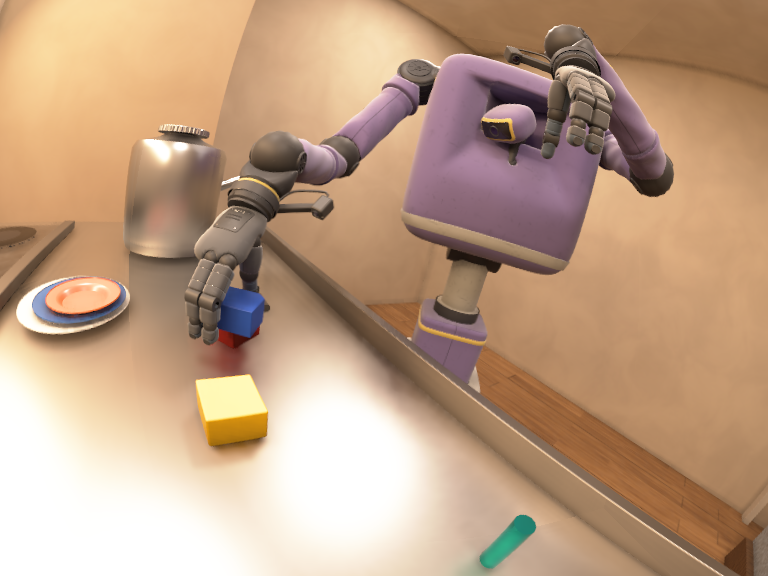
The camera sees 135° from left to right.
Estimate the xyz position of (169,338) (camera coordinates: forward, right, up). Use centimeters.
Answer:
(31.2, -24.5, -5.8)

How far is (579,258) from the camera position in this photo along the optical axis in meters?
2.077

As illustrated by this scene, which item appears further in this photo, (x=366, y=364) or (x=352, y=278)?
(x=352, y=278)

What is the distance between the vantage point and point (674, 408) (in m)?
1.450

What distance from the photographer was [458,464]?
0.831 feet

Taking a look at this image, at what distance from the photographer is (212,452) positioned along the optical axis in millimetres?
200

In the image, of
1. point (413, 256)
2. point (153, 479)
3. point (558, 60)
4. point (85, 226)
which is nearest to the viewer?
point (153, 479)

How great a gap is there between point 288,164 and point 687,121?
2550 millimetres

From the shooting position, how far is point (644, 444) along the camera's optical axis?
62.37 inches

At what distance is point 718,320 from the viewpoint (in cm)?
125.3

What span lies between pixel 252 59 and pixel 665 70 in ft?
9.447

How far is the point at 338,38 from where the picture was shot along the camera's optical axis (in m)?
1.840

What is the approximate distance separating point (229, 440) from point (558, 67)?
505 millimetres

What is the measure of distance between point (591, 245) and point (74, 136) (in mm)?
2865

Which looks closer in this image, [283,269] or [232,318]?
[232,318]

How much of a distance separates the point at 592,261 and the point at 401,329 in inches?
63.30

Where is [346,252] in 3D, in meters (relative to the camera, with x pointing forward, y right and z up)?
(2.658, -0.309, 0.293)

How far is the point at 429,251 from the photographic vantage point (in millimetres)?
3238

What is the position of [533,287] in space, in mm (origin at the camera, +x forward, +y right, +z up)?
(2388, 1183, 4)

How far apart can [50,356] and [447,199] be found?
0.691 metres

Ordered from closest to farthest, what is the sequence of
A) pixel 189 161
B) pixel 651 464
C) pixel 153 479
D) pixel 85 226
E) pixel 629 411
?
pixel 153 479 < pixel 189 161 < pixel 85 226 < pixel 651 464 < pixel 629 411

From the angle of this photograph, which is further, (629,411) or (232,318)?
(629,411)

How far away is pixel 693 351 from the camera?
1387mm
